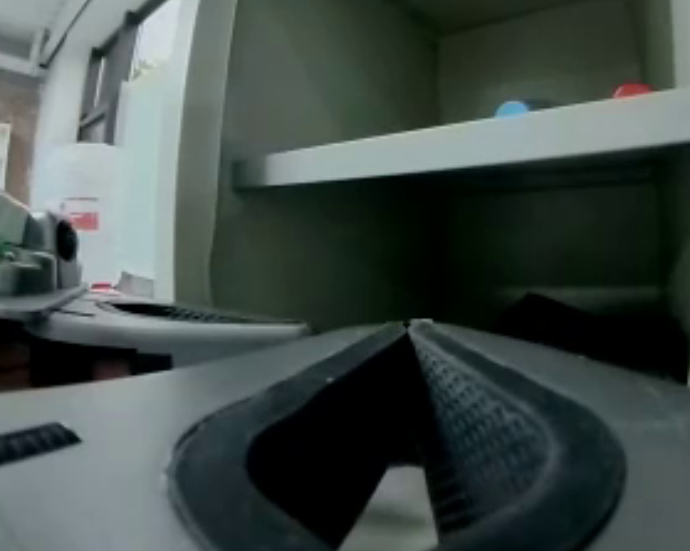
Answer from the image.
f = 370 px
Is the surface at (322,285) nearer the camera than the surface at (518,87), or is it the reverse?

The surface at (322,285)

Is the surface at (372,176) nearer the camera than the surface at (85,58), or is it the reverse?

The surface at (372,176)

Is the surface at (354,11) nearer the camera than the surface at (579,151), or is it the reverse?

The surface at (579,151)

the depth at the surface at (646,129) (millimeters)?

Roughly 103 millimeters

